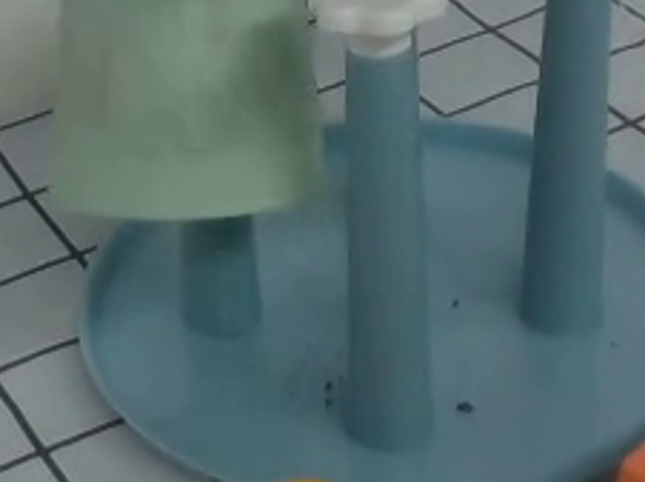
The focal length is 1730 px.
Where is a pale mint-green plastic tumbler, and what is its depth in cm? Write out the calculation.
Location: (186, 47)
Edges: (58, 44), (309, 44)
Apparent size = 309 - 58 = 251 px
Real size ≈ 7.1 cm
Depth = focal length * real size / apparent size = 1730 * 7.1 / 251 = 48.9 cm
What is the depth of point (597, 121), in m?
0.485
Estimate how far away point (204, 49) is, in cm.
46.7
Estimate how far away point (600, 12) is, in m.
0.461
